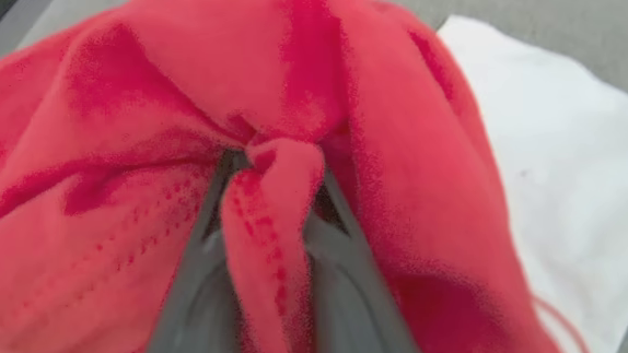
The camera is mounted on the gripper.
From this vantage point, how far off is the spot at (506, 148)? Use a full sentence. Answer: In camera coordinates, the spot at (506, 148) has a depth of 22.2 centimeters.
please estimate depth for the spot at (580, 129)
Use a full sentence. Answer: The spot at (580, 129) has a depth from the camera of 22.6 centimeters.
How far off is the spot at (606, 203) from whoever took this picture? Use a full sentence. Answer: The distance from the camera to the spot at (606, 203) is 21.4 centimeters.
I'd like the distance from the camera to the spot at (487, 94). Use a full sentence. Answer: The range from the camera to the spot at (487, 94) is 23.3 centimeters.
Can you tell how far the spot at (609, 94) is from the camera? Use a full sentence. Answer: The depth of the spot at (609, 94) is 23.8 centimeters.
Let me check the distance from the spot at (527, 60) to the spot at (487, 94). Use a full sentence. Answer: A straight line from the spot at (527, 60) to the spot at (487, 94) would be 2.9 centimeters long.
